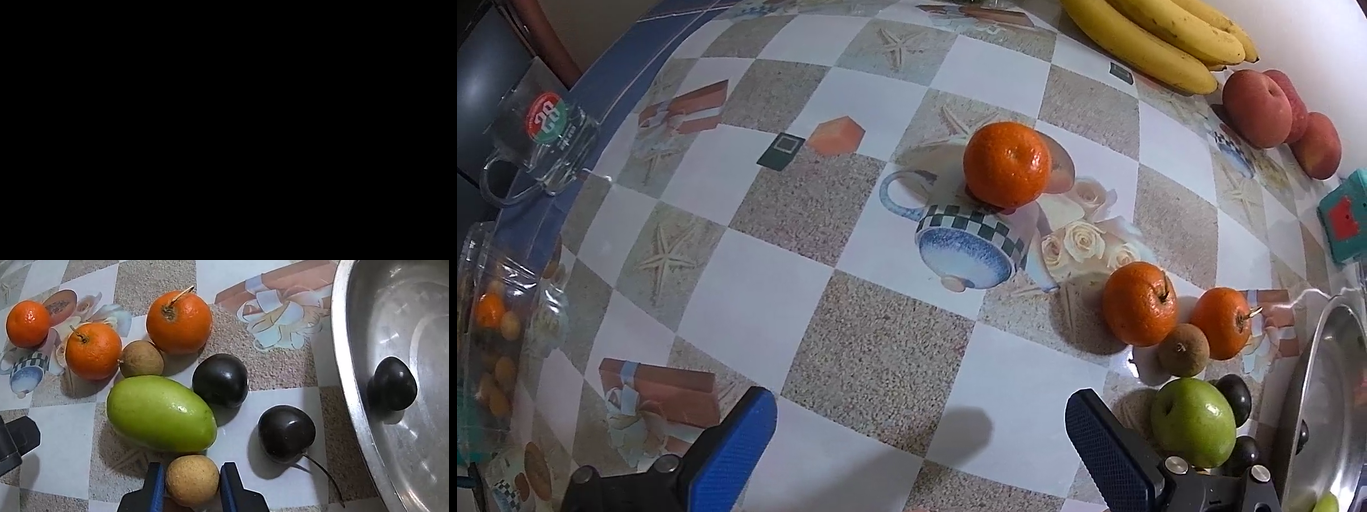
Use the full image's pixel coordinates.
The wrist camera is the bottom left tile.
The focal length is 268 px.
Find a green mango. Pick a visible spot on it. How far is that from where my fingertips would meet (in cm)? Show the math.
Where the fingertips would meet: pixel (191, 476), depth ≈ 12.9 cm
Green mango: pixel (160, 415), depth ≈ 11.7 cm
Forward = object depth - fingertip depth = 11.7 - 12.9 = -1.2 cm
Right of the fingertips ≈ -1.3 cm
Down from the fingertips ≈ -3.1 cm
Distance = √(forward² + right² + down²) = √((-1.2)² + (-1.3)² + (-3.1)²) = 3.6 cm
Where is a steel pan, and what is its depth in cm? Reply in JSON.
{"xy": [342, 321], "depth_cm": 10.6}
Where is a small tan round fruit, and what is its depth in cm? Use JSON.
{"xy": [192, 480], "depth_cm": 11.4}
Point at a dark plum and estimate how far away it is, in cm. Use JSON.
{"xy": [287, 433], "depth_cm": 11.3}
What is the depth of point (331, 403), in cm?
12.8
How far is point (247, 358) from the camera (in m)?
0.148
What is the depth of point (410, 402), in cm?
10.2
